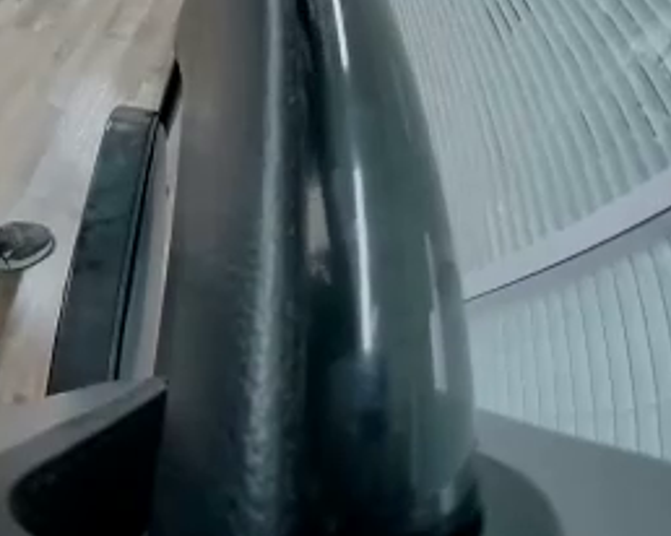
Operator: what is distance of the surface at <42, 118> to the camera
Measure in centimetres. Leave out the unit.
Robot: 93.4
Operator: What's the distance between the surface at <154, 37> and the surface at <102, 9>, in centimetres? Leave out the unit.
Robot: 28.4
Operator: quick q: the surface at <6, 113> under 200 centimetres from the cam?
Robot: yes
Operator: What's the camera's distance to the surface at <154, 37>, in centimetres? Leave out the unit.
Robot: 121.4
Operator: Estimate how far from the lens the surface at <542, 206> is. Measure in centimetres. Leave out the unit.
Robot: 51.4
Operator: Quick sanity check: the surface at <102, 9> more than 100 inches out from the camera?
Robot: no
